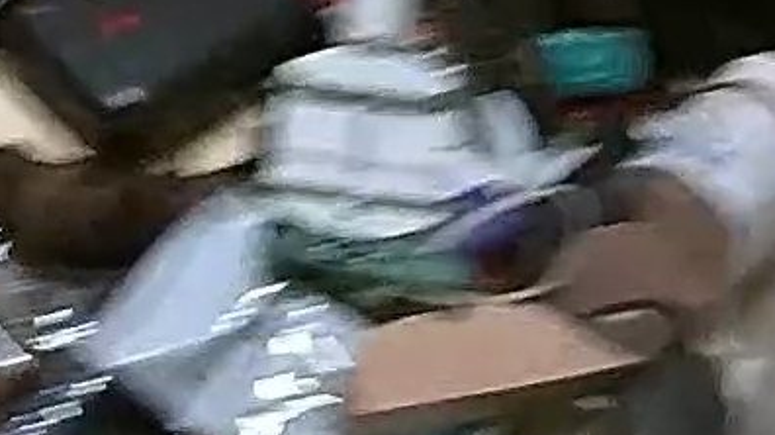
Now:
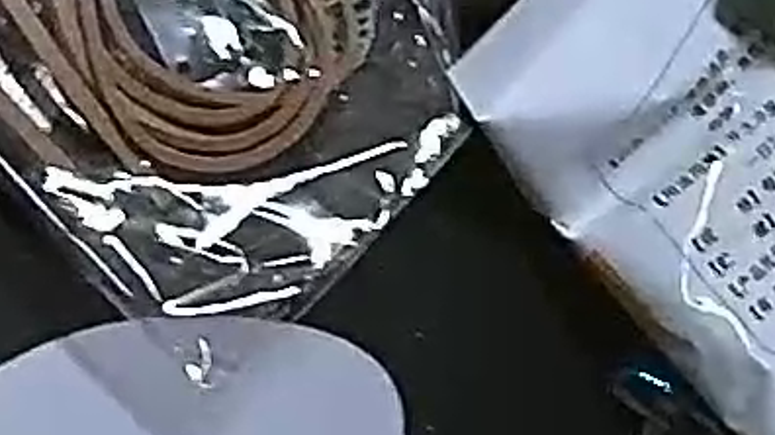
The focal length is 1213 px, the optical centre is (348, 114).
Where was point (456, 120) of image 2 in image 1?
[98, 374]
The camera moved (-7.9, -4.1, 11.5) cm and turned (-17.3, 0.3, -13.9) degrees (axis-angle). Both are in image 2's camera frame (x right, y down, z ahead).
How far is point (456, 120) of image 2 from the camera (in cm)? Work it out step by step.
Same point in image 1: (98, 374)
Lens distortion: too large to triangulate
Estimated depth ≈ 17.0 cm
